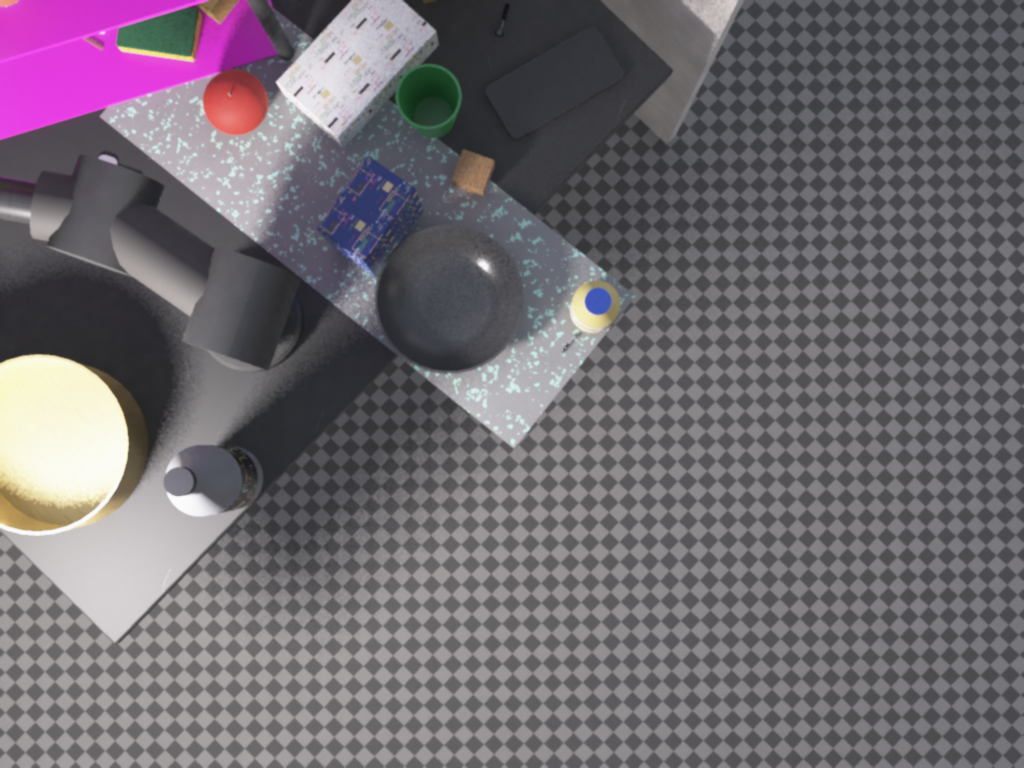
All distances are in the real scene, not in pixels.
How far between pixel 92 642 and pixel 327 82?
1157 millimetres

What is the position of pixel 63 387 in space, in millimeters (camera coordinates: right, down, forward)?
(-530, 4, 1910)

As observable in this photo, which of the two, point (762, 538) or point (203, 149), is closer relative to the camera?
point (203, 149)

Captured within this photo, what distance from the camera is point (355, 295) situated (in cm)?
191.8

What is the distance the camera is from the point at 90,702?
2.59 meters

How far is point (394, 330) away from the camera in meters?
1.89

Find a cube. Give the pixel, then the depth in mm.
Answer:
[473,172], 1886 mm

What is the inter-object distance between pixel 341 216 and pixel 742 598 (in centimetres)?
114.1

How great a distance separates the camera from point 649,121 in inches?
102.40

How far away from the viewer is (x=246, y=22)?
1.93m

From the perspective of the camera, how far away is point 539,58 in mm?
1924

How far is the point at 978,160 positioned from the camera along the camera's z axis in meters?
2.63

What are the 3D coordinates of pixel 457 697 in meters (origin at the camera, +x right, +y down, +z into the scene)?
(-0.088, 0.504, 2.595)

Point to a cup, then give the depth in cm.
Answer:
[429, 99], 192.5 cm

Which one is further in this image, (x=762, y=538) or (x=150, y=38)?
(x=762, y=538)

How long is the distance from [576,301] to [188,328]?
45.2 cm

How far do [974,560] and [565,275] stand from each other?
1.05 metres

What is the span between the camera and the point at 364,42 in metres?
1.86
